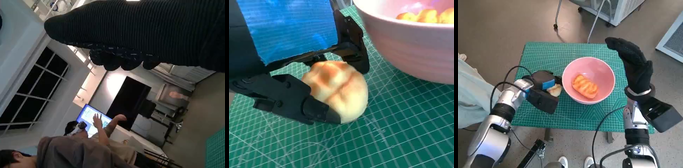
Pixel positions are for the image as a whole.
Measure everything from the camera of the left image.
Pixel [116, 17] and the glove at [147, 31] sit about 1.8 cm from each other.
The photo places the glove at [147, 31] at a depth of 6.7 cm.
The z-distance from the camera to pixel [161, 14] is 6.3 cm.
